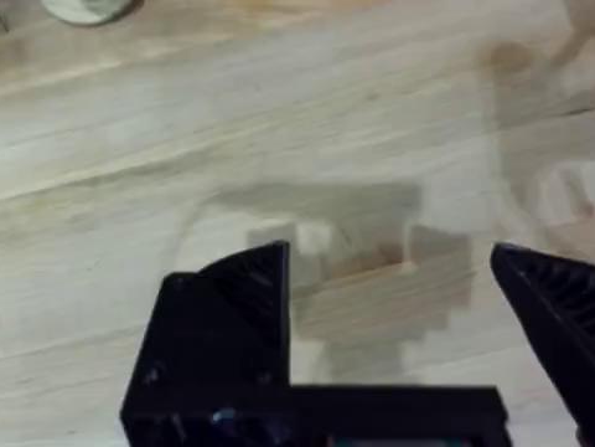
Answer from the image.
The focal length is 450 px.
Q: I'd like the distance from the camera to the point at (103, 255).
A: 40.1 centimetres
Q: I'd like the distance from the camera to the point at (528, 113).
A: 39.7 centimetres
Q: I'd like the distance from the camera to the point at (524, 92).
A: 39.8 centimetres
Q: I'd like the distance from the camera to the point at (161, 45).
A: 41.1 centimetres
Q: I'd like the distance from the camera to the point at (97, 96).
A: 41.0 centimetres
Q: I'd like the distance from the camera to the point at (291, 106).
A: 40.4 centimetres
Q: i need the depth for the point at (300, 97)
A: 40.4 centimetres
